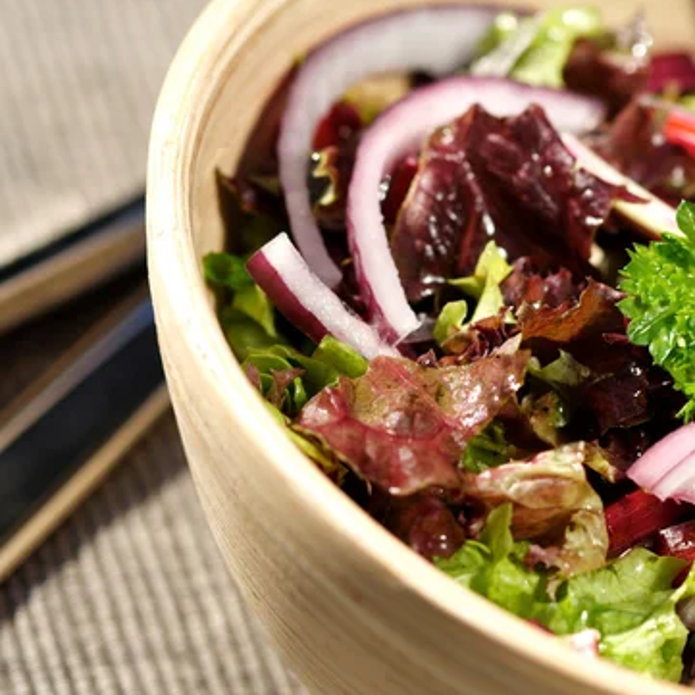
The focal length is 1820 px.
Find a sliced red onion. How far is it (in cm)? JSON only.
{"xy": [349, 68], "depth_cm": 46.2}
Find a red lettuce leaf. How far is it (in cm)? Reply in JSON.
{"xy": [411, 418], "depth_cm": 37.2}
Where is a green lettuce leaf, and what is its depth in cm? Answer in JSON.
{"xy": [582, 597], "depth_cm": 37.1}
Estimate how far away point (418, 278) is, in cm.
42.1
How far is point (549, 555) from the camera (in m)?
0.37
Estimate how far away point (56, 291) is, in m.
0.49
